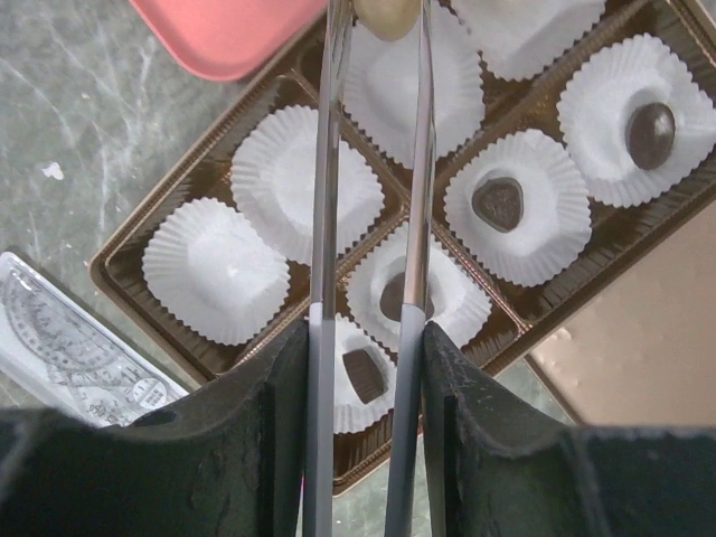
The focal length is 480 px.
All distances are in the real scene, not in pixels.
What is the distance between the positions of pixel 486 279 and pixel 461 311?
45 mm

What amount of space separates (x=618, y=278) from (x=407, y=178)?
125 millimetres

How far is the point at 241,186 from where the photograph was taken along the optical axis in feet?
0.965

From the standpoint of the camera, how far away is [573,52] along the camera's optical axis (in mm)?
242

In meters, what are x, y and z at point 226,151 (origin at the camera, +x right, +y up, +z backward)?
(-0.074, 0.066, -0.278)

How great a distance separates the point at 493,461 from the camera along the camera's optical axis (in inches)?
1.79

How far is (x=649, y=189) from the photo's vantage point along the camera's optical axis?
26.3 centimetres

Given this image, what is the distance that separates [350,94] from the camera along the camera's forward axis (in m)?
0.266

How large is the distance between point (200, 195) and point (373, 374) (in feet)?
0.505

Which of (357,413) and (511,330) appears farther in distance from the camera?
(357,413)

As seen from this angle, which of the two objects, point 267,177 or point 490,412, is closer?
point 490,412

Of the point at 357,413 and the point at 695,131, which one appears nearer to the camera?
the point at 695,131

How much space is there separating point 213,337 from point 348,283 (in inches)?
3.60

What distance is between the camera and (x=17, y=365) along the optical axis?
0.358m

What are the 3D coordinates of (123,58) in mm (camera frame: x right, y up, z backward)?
(-141, 127, -299)

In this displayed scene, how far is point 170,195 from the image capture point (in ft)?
0.901

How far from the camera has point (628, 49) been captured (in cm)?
24.7

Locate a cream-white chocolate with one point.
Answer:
(386, 12)
